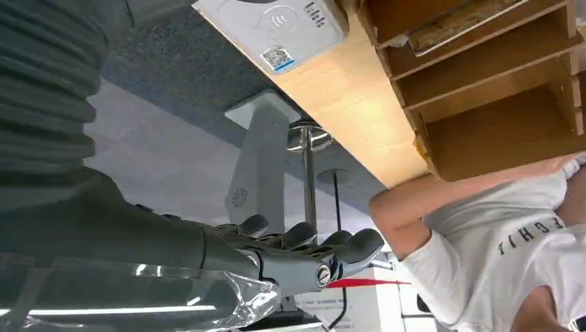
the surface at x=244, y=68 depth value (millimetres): 1328
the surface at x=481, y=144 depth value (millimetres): 256
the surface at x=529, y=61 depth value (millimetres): 184
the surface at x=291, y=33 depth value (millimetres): 247
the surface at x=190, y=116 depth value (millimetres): 1621
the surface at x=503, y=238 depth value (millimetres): 721
